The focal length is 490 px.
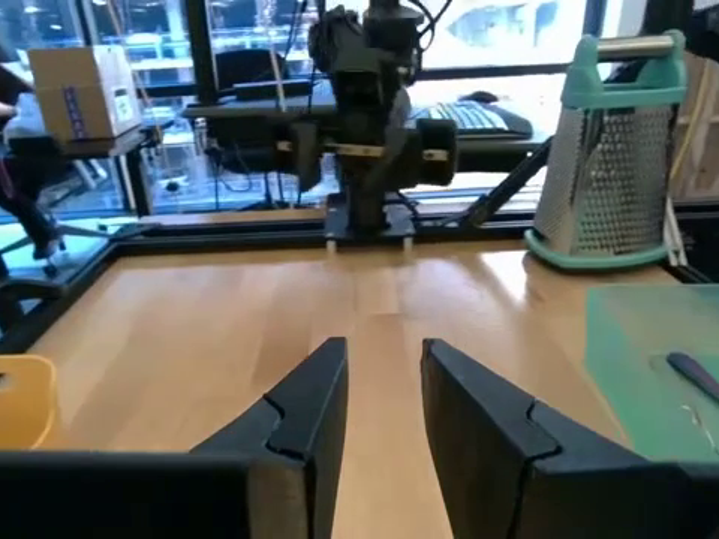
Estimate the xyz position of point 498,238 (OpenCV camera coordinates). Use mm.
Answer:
(197, -44, 704)

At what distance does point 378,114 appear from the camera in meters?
0.468

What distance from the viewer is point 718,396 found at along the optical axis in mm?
391

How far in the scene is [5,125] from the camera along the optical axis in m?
1.986

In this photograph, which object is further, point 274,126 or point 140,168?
point 140,168

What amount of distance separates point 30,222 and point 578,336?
2.797 metres

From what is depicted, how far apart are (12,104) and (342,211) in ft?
6.677

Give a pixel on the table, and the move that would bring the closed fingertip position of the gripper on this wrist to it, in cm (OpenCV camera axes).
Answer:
[243,327], offset (-12.9, 4.1, 40.2)

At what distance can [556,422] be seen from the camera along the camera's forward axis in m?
0.069

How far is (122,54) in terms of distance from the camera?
6.907ft

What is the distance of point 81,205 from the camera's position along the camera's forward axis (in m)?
3.044

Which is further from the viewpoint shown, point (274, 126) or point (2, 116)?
point (2, 116)

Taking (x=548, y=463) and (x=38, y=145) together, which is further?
(x=38, y=145)

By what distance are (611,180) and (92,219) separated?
3301mm

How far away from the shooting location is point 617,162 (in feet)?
1.832

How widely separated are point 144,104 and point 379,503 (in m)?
2.467

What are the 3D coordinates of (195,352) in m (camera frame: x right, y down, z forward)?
(-0.163, 0.082, 0.472)

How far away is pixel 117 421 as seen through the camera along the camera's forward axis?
384mm
